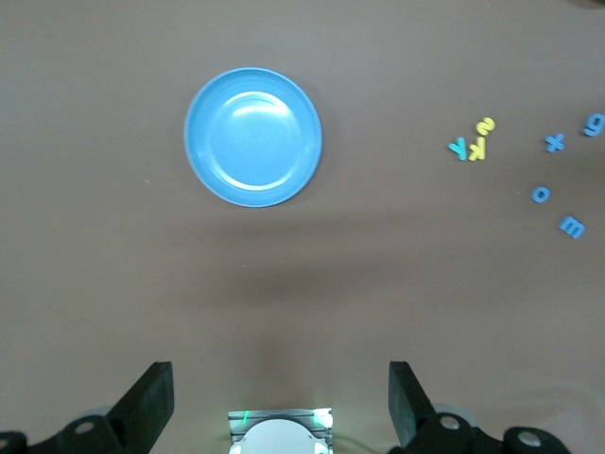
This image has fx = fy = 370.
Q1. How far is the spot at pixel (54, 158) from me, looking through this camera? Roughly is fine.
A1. 55cm

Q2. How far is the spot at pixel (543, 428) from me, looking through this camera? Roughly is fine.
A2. 71cm

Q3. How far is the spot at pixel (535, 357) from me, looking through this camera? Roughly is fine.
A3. 66cm

